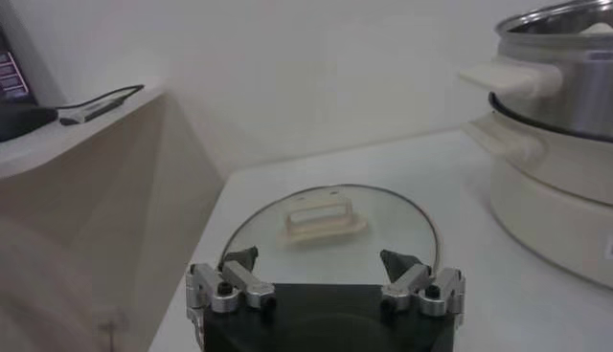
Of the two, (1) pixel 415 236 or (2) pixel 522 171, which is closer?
(2) pixel 522 171

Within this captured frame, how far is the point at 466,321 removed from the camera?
0.284 meters

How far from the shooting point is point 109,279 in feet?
2.648

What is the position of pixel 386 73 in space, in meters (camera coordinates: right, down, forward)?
(0.145, -0.192, 0.581)

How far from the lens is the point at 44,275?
796 millimetres

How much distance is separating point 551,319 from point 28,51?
836 mm

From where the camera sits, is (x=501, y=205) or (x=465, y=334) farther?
(x=501, y=205)

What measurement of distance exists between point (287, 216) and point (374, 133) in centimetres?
32.5

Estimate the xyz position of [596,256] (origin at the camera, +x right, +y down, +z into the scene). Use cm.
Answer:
(24.7, 6.8, 26.8)

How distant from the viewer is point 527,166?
0.293 metres

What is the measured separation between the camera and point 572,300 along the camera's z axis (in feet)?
0.923

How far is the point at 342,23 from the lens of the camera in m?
0.540

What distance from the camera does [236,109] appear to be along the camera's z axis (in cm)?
61.1

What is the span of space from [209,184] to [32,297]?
62.2 centimetres

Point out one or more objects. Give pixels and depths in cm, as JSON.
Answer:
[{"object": "cover", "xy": [330, 220], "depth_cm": 38.3}]

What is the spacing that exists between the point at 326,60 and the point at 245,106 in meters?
0.175

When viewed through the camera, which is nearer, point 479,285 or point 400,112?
point 479,285

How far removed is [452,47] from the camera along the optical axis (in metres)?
0.559
